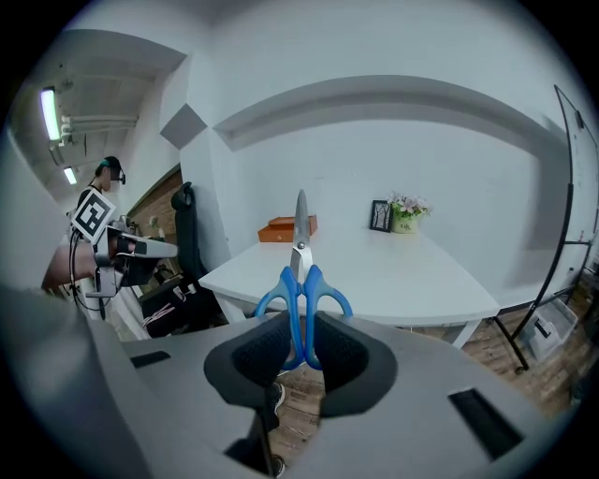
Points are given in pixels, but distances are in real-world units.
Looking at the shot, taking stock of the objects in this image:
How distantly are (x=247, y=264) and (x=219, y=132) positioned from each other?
3.202 ft

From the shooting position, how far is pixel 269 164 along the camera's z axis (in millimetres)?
877

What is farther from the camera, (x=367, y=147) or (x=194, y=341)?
(x=367, y=147)

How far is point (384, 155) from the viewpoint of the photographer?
0.65 meters

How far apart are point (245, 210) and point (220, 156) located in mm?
444

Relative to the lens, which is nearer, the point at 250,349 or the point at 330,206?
the point at 250,349

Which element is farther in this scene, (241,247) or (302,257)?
(241,247)

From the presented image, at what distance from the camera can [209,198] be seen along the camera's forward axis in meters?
0.89

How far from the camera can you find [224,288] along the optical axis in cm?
39.3

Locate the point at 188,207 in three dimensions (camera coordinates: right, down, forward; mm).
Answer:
(-755, -219, 798)

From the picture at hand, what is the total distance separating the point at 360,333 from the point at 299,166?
91.2cm

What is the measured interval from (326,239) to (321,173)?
1.321ft

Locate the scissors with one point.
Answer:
(301,276)

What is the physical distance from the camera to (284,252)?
1.985 ft

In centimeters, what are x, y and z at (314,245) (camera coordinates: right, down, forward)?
(6.6, 2.7, 63.8)

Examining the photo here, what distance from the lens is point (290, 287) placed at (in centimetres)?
11.0

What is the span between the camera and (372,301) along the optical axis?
0.29 m

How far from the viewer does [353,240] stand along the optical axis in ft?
2.10
